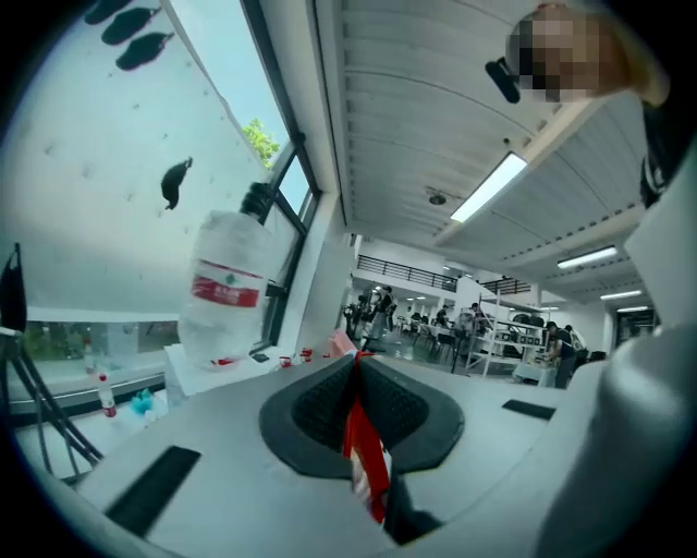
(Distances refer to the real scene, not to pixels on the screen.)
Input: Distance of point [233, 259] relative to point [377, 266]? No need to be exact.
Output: 15 ft.
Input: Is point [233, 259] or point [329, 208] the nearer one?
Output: Point [233, 259].
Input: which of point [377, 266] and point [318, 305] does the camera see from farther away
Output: Point [377, 266].
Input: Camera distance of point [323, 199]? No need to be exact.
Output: 7 ft.
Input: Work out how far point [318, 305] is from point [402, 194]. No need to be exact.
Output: 7 ft.
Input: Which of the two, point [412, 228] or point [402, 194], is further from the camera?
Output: Point [412, 228].
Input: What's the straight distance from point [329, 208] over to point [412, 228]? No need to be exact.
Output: 6 ft.
